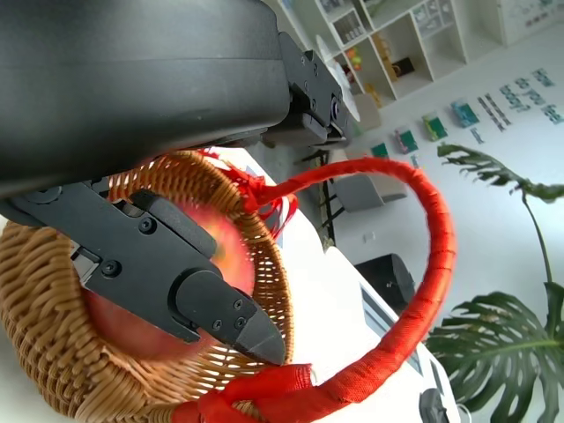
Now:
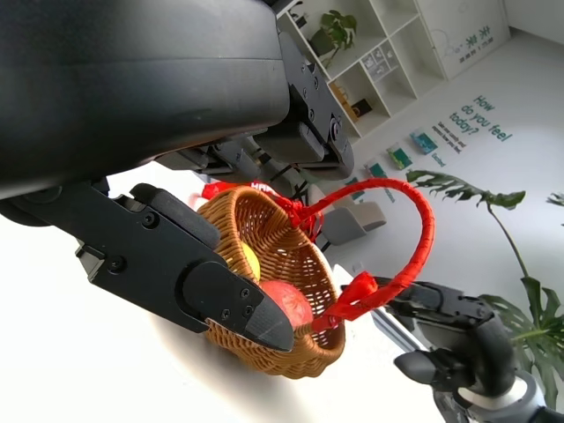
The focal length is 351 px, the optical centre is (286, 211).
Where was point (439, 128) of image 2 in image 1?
[485, 100]
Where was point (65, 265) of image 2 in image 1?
out of view
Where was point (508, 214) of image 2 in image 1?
[543, 208]
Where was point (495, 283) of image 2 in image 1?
[513, 280]
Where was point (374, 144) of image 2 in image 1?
[409, 110]
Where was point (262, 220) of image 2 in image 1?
[202, 196]
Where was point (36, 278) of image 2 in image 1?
out of view
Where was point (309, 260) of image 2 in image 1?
[268, 261]
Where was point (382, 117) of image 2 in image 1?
[423, 80]
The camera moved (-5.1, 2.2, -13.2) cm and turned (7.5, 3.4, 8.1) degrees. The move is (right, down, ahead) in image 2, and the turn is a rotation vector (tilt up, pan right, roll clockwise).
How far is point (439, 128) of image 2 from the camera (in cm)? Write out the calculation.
Same point in image 1: (485, 100)
Lens distortion: small
Without the rotation = (485, 100) rotated by (-7.5, -3.4, -8.1) degrees = (439, 128)
Parallax in x = 439 - 439 = 0 px, too small to triangulate
Depth by eye ≈ 347.2 cm
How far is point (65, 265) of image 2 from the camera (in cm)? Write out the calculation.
Same point in image 1: out of view, so can't triangulate
Depth by eye ≈ 23.6 cm
